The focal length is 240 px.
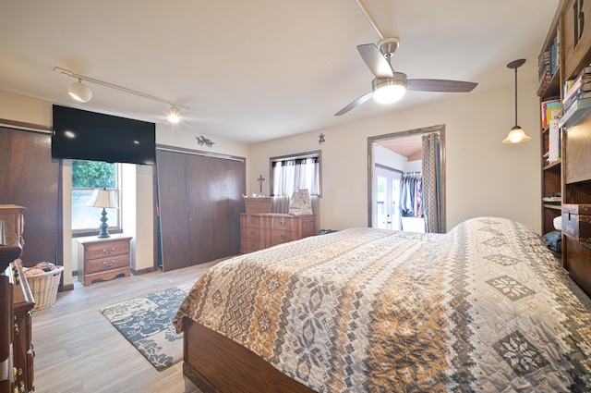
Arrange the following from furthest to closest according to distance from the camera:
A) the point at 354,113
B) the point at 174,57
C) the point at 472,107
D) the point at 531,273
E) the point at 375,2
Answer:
1. the point at 354,113
2. the point at 472,107
3. the point at 174,57
4. the point at 375,2
5. the point at 531,273

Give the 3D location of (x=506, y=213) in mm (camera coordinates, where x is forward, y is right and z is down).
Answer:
(2678, 2392, 188)

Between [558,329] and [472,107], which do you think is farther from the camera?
[472,107]

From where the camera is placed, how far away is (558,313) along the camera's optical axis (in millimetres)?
771

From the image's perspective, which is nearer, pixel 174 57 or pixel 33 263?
pixel 174 57

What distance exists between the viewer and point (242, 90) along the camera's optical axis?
274 centimetres

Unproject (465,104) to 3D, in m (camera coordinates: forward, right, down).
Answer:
(2.90, 2.09, -1.12)

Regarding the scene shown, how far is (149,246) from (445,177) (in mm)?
4678

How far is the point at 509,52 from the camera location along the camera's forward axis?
6.54 ft

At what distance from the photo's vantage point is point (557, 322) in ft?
2.47

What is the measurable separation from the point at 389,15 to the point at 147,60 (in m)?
2.04

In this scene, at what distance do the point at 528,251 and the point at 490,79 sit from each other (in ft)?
6.73

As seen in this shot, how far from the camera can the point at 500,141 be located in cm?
271

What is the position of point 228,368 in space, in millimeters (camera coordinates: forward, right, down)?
(1355, -384, 985)

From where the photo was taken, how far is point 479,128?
2820 mm

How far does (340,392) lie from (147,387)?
141 centimetres

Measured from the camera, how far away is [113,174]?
4254mm

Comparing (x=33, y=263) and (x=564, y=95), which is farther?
(x=33, y=263)

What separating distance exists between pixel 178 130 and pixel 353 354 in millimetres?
4433

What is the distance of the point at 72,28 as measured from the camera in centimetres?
173

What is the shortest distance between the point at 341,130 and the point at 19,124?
4290 mm

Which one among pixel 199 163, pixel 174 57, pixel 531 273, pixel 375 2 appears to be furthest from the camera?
pixel 199 163

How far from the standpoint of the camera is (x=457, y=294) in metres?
0.90
